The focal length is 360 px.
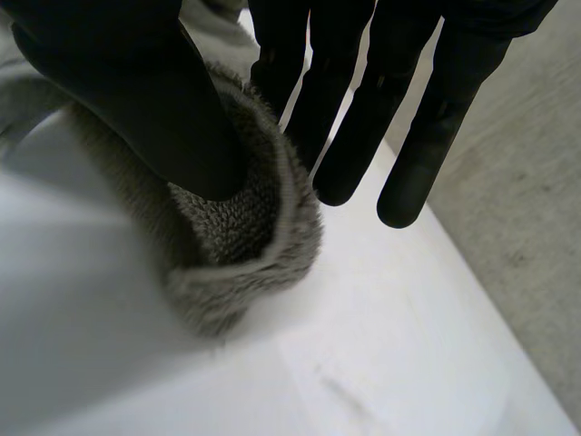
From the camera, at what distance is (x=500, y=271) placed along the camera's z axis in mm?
604

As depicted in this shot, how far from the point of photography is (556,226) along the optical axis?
0.56 m

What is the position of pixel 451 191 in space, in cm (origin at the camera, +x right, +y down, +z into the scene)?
(30.3, -4.4, 65.6)

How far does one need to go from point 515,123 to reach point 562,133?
6.9cm

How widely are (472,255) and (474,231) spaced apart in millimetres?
44

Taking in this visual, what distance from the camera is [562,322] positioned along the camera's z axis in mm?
551

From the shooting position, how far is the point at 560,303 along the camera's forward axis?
553 mm

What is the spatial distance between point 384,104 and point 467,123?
1.966 feet

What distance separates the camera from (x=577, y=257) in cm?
54.0

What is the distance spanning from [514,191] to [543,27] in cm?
26.8

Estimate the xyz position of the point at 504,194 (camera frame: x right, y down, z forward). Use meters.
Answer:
(0.369, -0.034, 0.603)

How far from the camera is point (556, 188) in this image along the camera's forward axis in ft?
1.83

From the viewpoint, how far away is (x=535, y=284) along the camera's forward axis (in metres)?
0.57

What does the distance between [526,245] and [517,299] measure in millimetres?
90

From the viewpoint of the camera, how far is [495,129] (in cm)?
61.3

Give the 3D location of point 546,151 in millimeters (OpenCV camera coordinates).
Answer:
(415, -102, 568)

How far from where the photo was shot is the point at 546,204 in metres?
0.57

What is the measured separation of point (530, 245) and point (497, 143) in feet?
0.59
